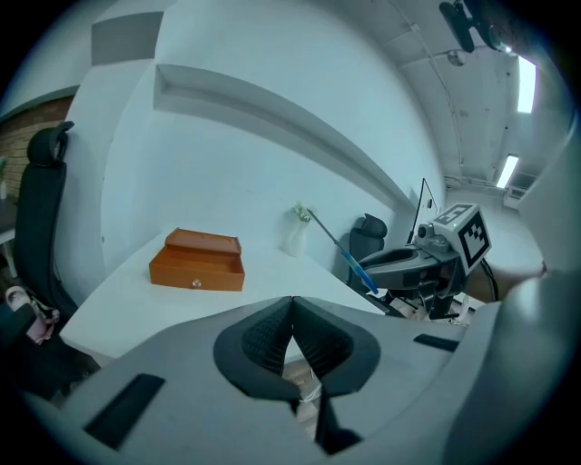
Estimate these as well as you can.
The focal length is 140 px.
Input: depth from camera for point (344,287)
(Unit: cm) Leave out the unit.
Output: 56.8
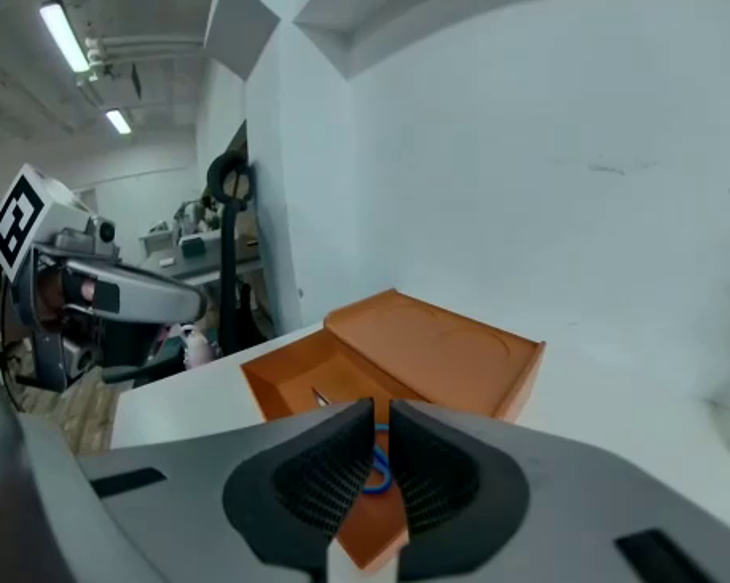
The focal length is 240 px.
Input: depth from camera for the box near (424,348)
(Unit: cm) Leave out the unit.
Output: 27.8
